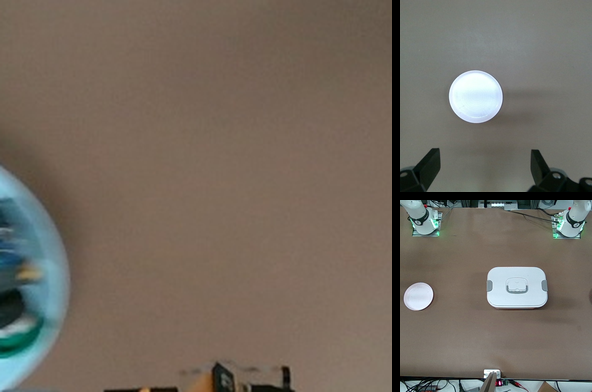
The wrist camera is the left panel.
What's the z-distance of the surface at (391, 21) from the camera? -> Maybe 35 cm.
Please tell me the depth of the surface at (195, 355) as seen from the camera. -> That's 42 cm.
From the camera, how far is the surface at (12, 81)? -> It's 31 cm away.
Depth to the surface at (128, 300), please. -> The camera is 39 cm from the surface at (128, 300).
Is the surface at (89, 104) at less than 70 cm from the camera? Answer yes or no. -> Yes
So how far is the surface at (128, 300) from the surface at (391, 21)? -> About 22 cm apart.
